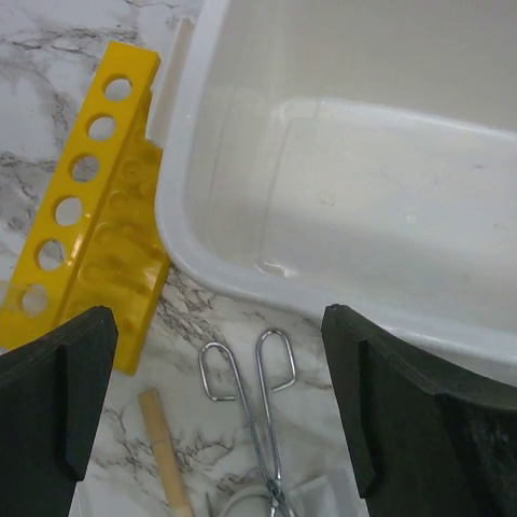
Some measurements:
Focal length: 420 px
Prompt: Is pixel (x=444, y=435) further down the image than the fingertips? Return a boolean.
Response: true

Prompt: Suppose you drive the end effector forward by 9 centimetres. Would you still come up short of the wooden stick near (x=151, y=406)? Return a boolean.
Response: false

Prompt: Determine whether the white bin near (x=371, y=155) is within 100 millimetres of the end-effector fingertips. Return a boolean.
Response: false

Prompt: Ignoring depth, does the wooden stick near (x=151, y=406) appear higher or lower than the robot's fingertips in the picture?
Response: lower

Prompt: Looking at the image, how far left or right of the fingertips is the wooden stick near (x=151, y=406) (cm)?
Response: 6.0 centimetres left

